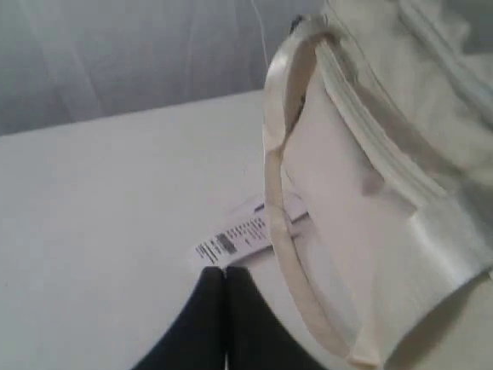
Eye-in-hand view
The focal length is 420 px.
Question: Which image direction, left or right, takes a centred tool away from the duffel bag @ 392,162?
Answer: left

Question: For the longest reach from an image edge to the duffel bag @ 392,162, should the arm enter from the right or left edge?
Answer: left

